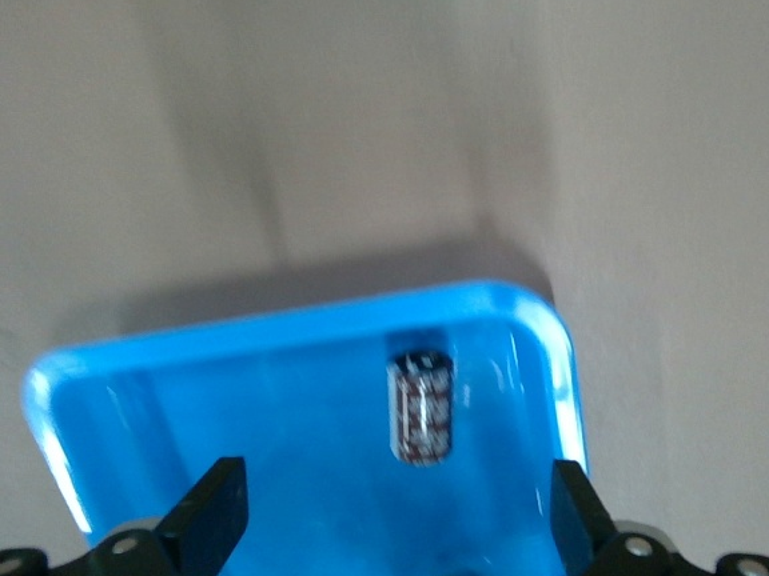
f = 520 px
1. Relative to the tray at (x=200, y=407), is the camera's pointing error a leftward one?
no
2. Which direction, right or left, would you tug the tray at (x=200, y=407) to get it nearer the middle of the image?
right
